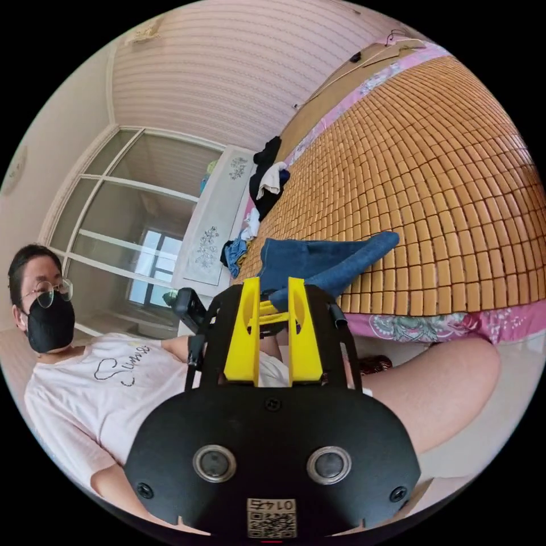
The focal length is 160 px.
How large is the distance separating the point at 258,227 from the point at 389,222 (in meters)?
0.847

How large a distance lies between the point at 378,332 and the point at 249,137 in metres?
2.150

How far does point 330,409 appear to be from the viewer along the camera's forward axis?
41mm

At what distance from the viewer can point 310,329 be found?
7.7 cm

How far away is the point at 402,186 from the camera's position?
21.3cm

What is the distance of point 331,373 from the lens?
0.057 meters

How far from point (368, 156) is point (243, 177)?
5.173ft

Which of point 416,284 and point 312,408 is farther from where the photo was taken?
point 416,284

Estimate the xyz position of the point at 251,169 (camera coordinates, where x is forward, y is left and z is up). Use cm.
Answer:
(155.6, 27.4, 125.0)

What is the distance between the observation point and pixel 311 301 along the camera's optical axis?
9.3 centimetres

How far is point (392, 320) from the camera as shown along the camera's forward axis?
0.672 feet

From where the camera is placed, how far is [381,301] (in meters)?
0.227

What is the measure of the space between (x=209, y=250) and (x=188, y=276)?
30.7cm

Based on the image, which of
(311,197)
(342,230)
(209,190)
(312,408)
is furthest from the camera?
(209,190)

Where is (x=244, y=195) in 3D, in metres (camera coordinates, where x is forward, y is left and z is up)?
(1.506, 0.321, 0.872)

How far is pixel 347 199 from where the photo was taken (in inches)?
13.89

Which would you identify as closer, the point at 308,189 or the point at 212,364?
the point at 212,364

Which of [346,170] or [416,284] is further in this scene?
[346,170]

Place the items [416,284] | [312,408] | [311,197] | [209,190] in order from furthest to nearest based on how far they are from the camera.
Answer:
[209,190]
[311,197]
[416,284]
[312,408]

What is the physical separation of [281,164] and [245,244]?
57.1 centimetres

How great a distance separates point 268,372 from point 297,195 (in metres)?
0.671

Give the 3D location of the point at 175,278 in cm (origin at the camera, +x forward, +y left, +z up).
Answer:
(127.6, 91.3, 0.4)

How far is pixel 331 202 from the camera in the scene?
41.4cm
